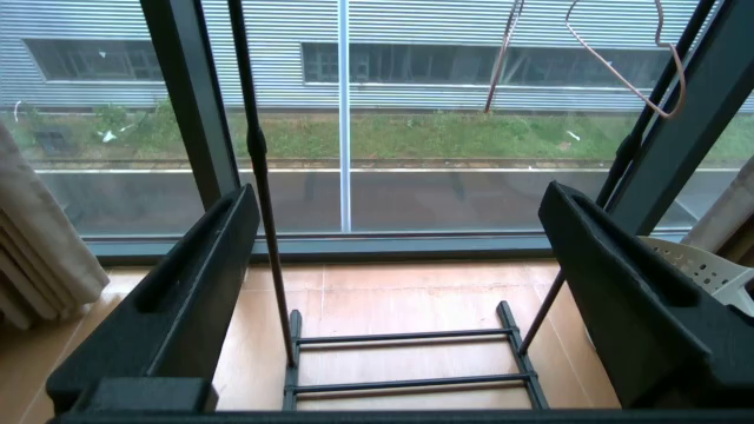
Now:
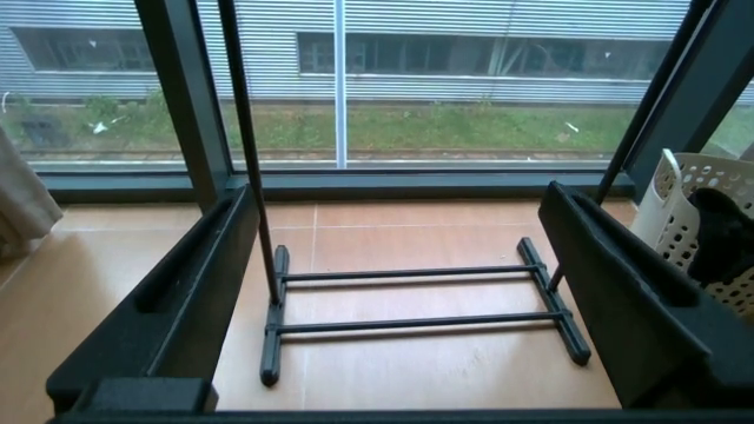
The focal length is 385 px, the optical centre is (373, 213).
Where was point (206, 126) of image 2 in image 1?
[214, 139]
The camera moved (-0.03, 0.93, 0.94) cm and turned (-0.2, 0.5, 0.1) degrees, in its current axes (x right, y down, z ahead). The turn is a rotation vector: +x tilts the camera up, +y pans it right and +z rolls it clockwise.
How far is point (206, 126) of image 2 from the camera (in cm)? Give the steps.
Match in image 1: (214, 139)
Lens distortion: small
Corrected for the turn = (214, 139) rotated by (0.2, -0.5, -0.1) degrees = (210, 138)
Shift in y = 138 - 126 = 12 px
Pixels from centre = 138 - 213 = -75 px
Depth = (focal length × move down - pixels from centre × move ahead) / shift = (385 × 0.93 - (-75) × 0.94) / 12 = (358.05 - (-70.5)) / 12 = 428.55 / 12 = 35.7 cm
